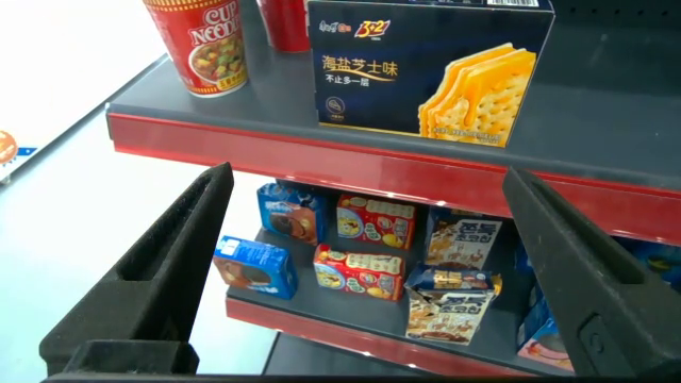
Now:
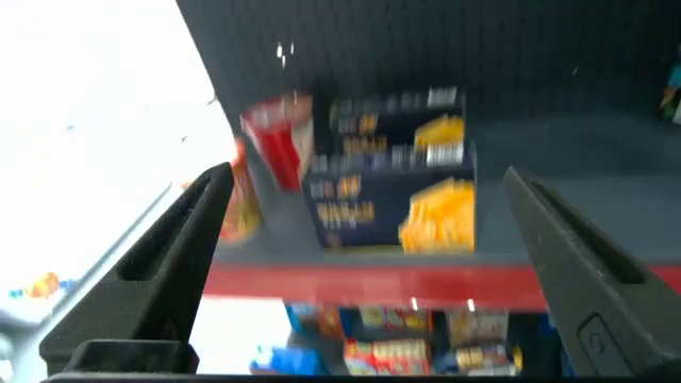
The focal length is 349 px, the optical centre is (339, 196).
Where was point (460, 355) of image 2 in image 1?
[438, 276]
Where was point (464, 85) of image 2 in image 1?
out of view
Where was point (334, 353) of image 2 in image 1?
[304, 257]
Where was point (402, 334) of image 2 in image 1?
[378, 250]
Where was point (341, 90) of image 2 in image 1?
out of view
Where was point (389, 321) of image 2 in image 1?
[366, 234]
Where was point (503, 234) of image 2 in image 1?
[545, 132]
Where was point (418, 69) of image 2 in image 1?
out of view
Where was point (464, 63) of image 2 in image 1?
out of view
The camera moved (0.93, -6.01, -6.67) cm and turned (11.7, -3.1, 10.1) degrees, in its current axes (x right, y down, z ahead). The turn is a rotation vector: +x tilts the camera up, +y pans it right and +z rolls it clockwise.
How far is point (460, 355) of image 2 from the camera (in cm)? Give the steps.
Same point in image 1: (438, 276)
Lens distortion: small
Corrected for the turn = (438, 276) rotated by (-11.7, 3.1, -10.1) degrees = (486, 335)
Parallax in x = 486 - 460 = 26 px
Pixels from centre = 486 - 339 = 147 px
Depth = (focal length * move right - pixels from centre * move ahead) / parallax = (349 * 0.93 - 147 * (-6.67)) / 26 = (324.57 - (-980.49)) / 26 = 1305.06 / 26 = 50.2 cm
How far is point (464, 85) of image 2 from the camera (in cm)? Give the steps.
Same point in image 1: out of view, so can't triangulate
Depth: about 47.3 cm
